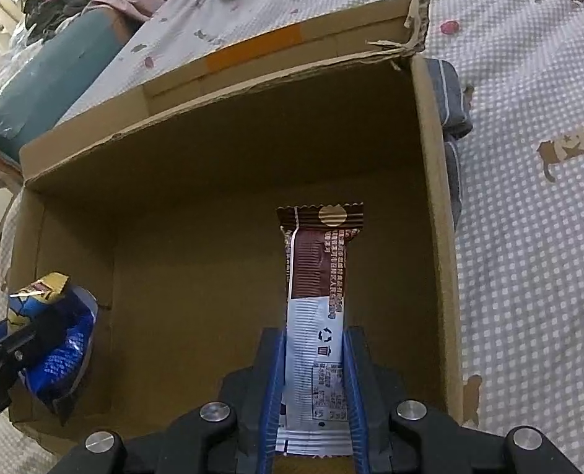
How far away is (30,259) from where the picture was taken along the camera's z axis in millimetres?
239

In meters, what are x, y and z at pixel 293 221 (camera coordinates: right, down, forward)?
(0.001, -0.006, 0.141)

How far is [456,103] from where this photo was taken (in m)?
0.227

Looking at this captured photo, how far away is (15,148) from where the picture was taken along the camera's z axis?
43.1cm

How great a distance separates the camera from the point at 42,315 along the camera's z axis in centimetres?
17.3

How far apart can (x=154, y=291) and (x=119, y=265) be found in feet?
0.176

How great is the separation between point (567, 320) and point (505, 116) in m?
0.173

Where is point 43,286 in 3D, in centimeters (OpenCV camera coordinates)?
(-13.6, 2.6, 17.5)

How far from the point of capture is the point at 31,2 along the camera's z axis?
696mm

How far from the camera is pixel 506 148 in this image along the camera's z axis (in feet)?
0.819

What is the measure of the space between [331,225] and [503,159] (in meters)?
0.187

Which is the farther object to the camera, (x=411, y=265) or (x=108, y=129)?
(x=108, y=129)

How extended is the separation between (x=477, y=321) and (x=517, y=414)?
0.062 meters

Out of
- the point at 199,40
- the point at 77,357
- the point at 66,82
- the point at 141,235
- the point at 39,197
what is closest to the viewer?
the point at 77,357

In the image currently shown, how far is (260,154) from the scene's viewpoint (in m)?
0.209

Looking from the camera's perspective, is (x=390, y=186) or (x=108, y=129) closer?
(x=390, y=186)

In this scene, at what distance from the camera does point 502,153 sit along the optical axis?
250 mm

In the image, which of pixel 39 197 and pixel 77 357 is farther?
pixel 39 197

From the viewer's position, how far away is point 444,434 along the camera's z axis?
6.4cm

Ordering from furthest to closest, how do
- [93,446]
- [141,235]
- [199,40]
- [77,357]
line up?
[199,40] → [141,235] → [77,357] → [93,446]

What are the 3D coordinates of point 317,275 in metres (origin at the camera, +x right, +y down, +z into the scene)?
(0.008, 0.012, 0.125)

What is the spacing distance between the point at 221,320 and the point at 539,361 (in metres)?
0.202

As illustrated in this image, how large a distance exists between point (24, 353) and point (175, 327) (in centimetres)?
12.4
